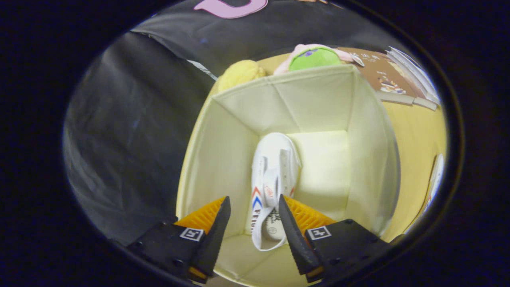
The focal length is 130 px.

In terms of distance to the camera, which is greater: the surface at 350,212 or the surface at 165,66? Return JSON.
{"result": "surface at 165,66"}
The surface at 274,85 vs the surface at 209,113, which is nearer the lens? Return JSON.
{"result": "surface at 274,85"}
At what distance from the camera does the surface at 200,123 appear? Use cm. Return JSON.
{"result_cm": 15.6}
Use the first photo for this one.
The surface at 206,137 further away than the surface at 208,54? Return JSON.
{"result": false}
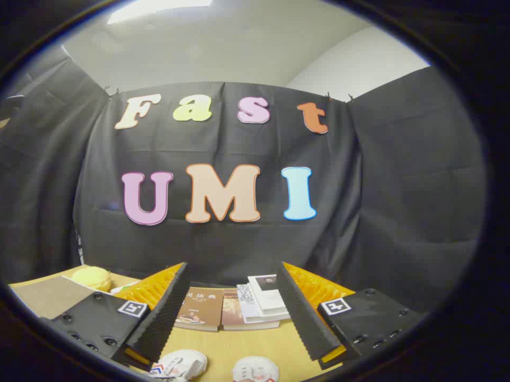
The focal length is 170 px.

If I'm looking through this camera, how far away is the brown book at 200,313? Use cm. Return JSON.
{"result_cm": 39.1}
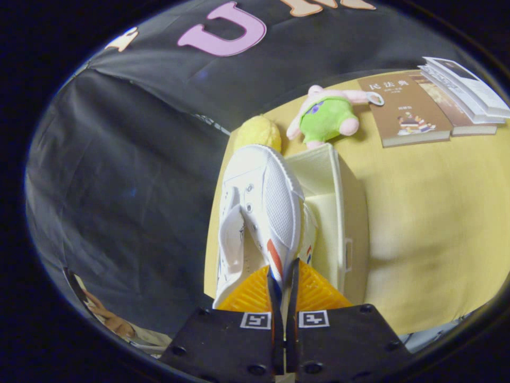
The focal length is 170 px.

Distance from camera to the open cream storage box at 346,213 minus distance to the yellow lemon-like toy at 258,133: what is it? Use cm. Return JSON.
{"result_cm": -29.6}
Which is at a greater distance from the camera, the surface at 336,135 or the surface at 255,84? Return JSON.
{"result": "surface at 255,84"}
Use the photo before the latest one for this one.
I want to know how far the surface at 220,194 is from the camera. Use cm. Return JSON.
{"result_cm": 84.6}
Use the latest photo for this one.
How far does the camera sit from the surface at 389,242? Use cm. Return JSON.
{"result_cm": 22.7}
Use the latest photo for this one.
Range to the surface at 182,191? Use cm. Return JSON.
{"result_cm": 71.4}
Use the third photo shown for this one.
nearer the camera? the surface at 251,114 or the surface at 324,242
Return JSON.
{"result": "surface at 324,242"}
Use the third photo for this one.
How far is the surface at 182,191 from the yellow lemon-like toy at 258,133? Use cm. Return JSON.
{"result_cm": 44.6}
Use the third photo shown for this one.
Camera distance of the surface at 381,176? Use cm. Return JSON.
{"result_cm": 27.7}
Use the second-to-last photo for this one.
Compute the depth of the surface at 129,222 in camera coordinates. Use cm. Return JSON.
{"result_cm": 73.9}
